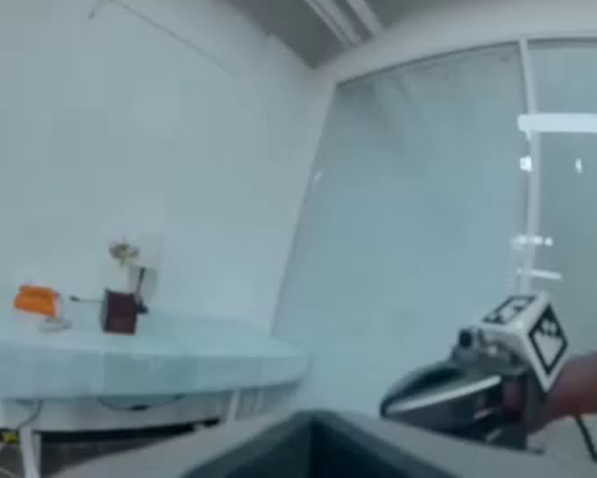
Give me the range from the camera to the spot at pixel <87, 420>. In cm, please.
94.8 cm

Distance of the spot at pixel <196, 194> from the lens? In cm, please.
136.6 cm

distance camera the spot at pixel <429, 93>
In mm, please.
1187 mm

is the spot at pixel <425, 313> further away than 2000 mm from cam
No

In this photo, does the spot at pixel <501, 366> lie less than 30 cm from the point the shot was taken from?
Yes

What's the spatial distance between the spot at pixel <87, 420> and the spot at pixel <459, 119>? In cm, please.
225.1 cm

